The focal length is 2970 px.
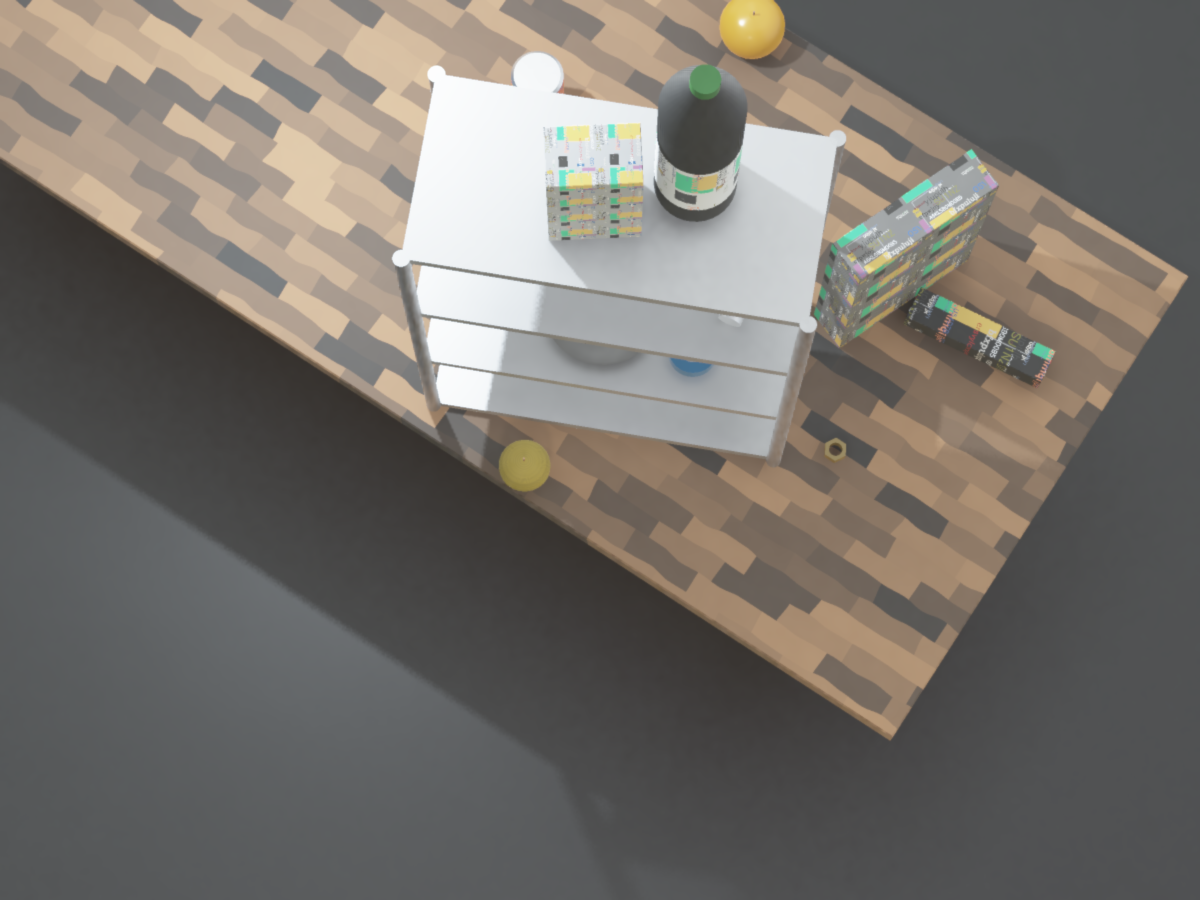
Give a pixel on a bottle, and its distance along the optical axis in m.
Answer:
(699, 142), 2.886 m

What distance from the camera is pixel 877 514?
145.56 inches

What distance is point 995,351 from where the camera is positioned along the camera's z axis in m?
3.708

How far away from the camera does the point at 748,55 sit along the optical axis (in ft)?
12.437

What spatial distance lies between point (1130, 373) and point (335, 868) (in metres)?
1.372

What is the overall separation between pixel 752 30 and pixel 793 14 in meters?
0.777

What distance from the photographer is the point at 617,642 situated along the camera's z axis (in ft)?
14.118

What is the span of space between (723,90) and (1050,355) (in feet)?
3.236

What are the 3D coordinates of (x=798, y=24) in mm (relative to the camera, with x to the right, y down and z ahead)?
(302, -648, 4519)

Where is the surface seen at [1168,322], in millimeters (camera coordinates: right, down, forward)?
(845, -190, 4413)

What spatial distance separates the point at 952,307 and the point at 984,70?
34.96 inches

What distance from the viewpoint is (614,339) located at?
130.10 inches

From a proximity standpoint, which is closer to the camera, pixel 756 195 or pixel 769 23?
pixel 756 195

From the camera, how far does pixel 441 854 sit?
4.234m

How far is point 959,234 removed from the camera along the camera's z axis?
3585 millimetres

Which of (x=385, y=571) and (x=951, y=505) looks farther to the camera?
(x=385, y=571)

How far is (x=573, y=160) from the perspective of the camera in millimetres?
2946
